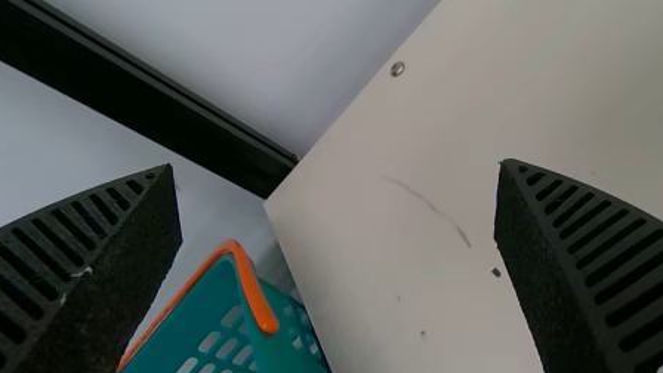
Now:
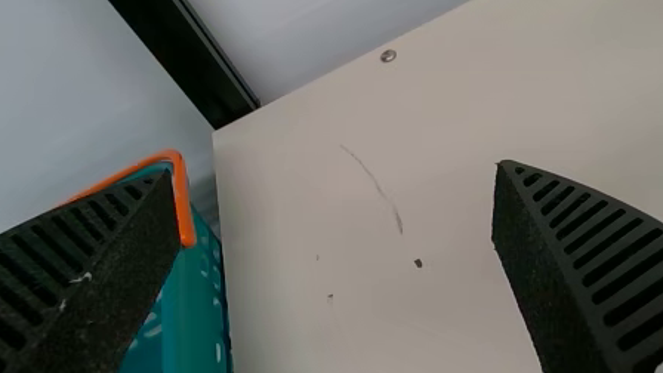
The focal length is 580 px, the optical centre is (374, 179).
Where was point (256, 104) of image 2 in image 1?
[293, 160]
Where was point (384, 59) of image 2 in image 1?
[394, 74]
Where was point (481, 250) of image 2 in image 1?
hidden
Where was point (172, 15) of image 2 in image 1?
[184, 114]
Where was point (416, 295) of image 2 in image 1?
[505, 305]
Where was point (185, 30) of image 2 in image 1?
[202, 122]
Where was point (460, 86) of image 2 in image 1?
[477, 74]
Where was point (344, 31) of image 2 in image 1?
[348, 60]
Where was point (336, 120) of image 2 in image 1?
[370, 152]
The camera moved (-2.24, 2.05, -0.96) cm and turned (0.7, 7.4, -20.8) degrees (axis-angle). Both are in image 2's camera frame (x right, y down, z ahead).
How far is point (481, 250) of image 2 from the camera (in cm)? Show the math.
Same point in image 1: hidden, so can't triangulate
Depth by eye ≈ 33.3 cm
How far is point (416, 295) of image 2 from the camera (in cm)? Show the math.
Same point in image 1: (505, 305)
Lens distortion: small
Without the rotation = (505, 305) rotated by (-0.7, -7.4, 20.8) degrees = (377, 335)
Shift in y = 335 − 295 = 40 px
Pixels from centre = 335 − 179 = 156 px
Depth = (focal length × move down − pixels from centre × move ahead) ÷ shift = (580 × 2.05 − 156 × (-0.96)) ÷ 40 = (1189 − (-149.76)) ÷ 40 = 1338.76 ÷ 40 = 33.5 cm
